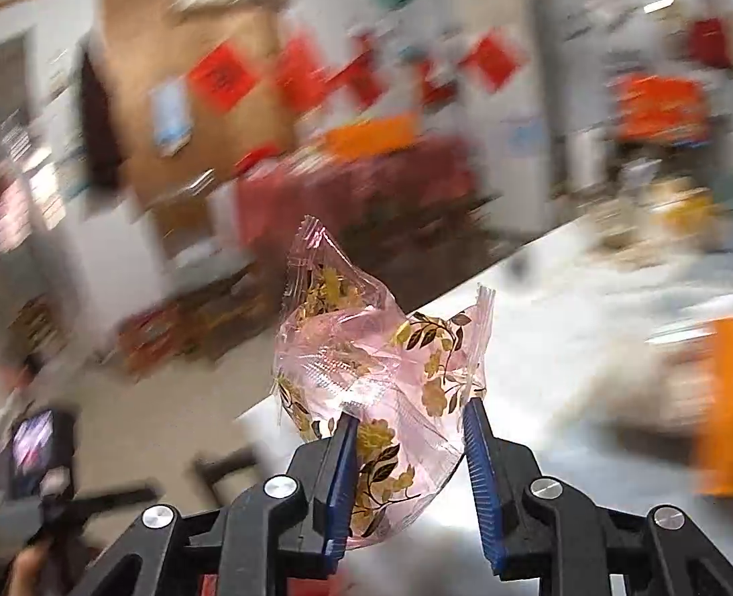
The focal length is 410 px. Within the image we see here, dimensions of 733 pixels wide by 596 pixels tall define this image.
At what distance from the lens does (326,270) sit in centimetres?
15.9

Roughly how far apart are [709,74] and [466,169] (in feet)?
5.157

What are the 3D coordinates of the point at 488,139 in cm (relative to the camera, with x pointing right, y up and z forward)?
(79.6, 106.8, 254.1)

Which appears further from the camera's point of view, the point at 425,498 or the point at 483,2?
the point at 483,2

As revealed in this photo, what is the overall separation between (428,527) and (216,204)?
221.1cm

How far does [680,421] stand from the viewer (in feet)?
0.613

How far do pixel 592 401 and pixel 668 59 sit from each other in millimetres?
2483

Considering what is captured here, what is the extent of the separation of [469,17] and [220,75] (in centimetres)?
159.8

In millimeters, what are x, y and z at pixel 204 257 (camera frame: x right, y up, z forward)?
(-905, 226, 2173)

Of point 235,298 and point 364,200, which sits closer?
point 364,200

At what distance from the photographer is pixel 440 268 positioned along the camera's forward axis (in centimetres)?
238.1

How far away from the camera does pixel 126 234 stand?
1.903 metres

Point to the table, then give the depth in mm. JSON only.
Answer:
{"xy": [620, 498], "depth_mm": 189}

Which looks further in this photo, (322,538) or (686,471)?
(686,471)

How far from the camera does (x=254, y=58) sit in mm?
2090

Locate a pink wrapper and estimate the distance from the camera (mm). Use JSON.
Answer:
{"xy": [377, 346], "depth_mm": 141}

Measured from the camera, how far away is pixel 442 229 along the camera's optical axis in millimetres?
2351

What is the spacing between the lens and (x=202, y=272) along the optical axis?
1.954 meters

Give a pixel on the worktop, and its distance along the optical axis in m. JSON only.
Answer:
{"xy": [581, 360], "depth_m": 0.318}

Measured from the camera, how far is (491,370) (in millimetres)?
337
